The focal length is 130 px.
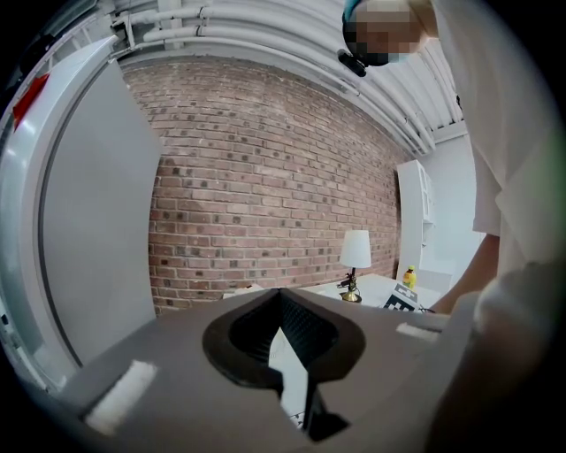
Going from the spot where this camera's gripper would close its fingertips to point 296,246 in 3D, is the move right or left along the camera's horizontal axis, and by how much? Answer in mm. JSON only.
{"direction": "right", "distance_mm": 86}

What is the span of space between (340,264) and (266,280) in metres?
0.572

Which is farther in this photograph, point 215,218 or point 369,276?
point 369,276

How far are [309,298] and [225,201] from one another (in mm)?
681

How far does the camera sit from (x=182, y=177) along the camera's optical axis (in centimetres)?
58.4

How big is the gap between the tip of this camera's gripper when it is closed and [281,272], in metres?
0.705

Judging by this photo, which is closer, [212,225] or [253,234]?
[212,225]

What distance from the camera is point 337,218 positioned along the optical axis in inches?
36.95

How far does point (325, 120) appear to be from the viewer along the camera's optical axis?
0.941 meters

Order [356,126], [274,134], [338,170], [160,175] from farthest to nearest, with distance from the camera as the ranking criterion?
[356,126] → [338,170] → [274,134] → [160,175]

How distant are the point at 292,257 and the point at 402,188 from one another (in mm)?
1598

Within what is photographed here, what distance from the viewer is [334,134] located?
3.168 feet

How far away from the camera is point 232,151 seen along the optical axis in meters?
0.675

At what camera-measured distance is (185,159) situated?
58.4 centimetres

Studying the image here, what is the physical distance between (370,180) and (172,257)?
5.353 ft

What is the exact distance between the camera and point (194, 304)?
0.593m

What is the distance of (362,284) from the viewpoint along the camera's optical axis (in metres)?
0.844

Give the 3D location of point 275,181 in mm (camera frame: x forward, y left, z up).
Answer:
(766, 35, 252)

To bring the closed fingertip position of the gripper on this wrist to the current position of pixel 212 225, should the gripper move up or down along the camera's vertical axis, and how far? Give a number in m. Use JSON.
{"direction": "up", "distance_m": 0.049}

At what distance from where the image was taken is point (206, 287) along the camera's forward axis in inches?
24.52

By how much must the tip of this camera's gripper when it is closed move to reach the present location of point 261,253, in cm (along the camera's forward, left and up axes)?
(62.2, 12.1, -11.0)

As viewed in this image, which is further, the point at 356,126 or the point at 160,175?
the point at 356,126

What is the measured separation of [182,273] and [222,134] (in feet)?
2.621

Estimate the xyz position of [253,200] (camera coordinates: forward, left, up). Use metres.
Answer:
(0.719, 0.155, 0.132)

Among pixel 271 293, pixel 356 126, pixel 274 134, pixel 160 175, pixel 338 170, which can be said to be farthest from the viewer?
pixel 356 126

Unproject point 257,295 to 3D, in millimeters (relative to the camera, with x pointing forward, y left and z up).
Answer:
(94, 18, -54)

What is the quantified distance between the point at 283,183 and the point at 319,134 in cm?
55.4
